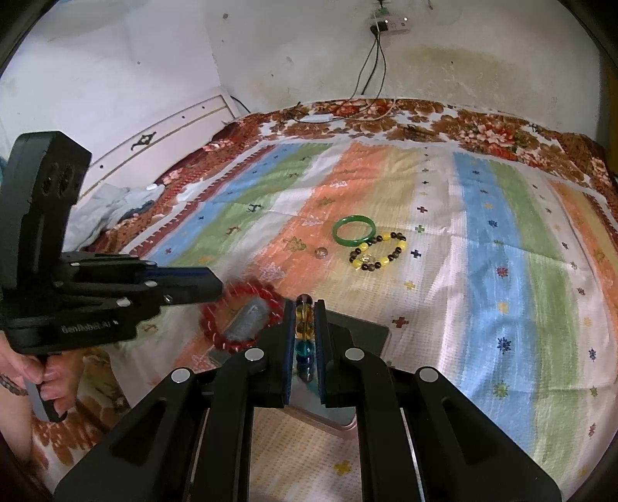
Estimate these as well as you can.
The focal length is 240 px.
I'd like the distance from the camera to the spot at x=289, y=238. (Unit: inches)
16.0
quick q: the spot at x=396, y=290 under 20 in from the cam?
yes
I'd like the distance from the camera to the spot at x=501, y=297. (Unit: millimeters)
236
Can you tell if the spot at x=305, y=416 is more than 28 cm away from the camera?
no
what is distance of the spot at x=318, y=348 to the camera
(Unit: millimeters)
86
